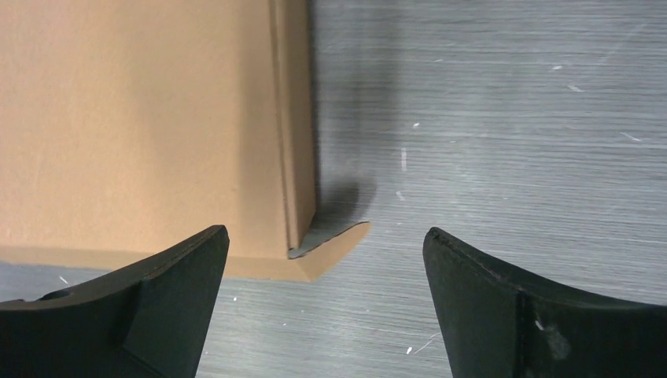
Prompt: Depth of point column 633, row 141 minus depth of point column 219, row 118 (m)? Leave out the unit.
Response: 0.032

Prompt: what is distance of point column 473, row 264 to the camera
Answer in m. Leave out the unit.
Response: 0.099

Prompt: Next: point column 417, row 356 or point column 420, row 224, which is closer to the camera?
Response: point column 420, row 224

Prompt: So is point column 418, row 343 further from the camera than 0.4 m, would you say?
Response: no

Prompt: Tell me if point column 628, row 68 is nearer to the camera than 0.4 m.
Response: yes

Prompt: So how far is point column 420, row 224 from point column 418, row 343 (m)? Leave out the unit.
Response: 0.114

